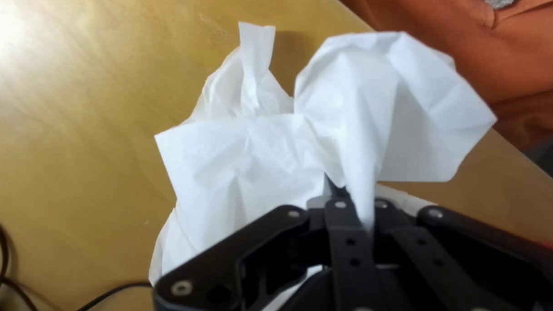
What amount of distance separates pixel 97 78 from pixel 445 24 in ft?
1.31

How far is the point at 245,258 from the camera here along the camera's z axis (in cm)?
9.6

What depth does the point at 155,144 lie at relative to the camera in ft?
0.80

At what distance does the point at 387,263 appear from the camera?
10.5 centimetres

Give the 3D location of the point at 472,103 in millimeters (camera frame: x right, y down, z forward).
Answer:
(85, -22, 144)

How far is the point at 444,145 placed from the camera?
151 mm

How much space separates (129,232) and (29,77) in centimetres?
13.0

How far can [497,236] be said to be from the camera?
10.7 cm

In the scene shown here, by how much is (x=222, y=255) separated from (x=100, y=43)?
0.20 m

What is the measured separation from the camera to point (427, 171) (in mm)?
156

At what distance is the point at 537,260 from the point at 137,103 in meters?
0.23

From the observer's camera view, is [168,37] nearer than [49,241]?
Yes

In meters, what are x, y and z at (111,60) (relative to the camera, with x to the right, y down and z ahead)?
(-0.114, -0.066, 0.230)

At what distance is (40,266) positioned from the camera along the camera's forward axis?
262mm

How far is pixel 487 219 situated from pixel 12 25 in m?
0.38

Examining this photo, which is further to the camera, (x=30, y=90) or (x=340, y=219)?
(x=30, y=90)

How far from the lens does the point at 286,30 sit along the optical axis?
230 millimetres

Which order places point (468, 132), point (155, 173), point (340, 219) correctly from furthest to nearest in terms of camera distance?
point (155, 173), point (468, 132), point (340, 219)

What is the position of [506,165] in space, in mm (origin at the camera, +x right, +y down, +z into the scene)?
(180, 7, 259)

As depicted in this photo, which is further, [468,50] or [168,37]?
[468,50]

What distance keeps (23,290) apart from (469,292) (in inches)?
12.60

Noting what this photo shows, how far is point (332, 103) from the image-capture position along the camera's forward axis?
0.15m

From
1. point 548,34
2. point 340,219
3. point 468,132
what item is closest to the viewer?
point 340,219
